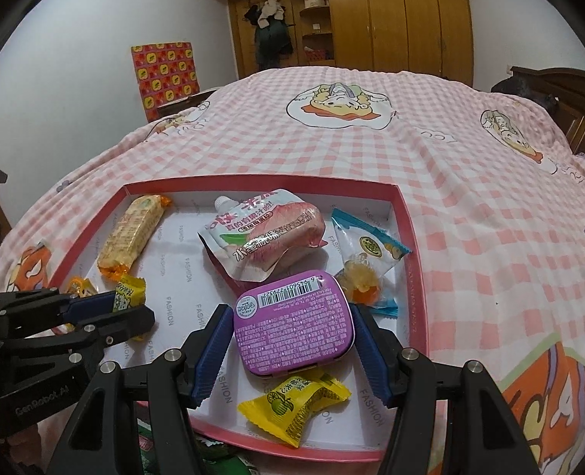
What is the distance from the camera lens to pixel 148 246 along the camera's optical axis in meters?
0.185

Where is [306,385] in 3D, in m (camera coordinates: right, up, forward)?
(0.006, -0.066, 0.091)

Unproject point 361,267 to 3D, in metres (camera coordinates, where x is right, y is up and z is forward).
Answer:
(0.036, -0.015, 0.119)

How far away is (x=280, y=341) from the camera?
0.330 ft

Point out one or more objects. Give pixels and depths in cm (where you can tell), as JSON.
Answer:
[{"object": "peach drink pouch", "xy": [266, 235], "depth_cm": 13.3}, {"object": "purple tin", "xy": [293, 327], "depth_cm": 10.3}, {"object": "pink checked cover", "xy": [465, 182]}]

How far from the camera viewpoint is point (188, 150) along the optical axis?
1.196 feet

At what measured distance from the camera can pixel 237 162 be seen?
313 millimetres

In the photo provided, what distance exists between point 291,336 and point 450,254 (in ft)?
0.407

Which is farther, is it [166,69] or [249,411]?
[166,69]

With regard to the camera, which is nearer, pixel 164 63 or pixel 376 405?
pixel 376 405

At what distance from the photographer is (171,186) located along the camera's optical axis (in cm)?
21.2

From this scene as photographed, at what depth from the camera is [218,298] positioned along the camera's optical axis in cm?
14.4

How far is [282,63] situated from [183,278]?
11.329 ft

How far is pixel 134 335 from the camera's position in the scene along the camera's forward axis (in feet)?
0.366

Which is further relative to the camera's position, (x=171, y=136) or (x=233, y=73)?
(x=233, y=73)

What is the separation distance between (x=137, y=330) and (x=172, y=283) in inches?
1.86

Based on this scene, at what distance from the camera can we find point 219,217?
0.153m

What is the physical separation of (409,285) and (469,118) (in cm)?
68.6
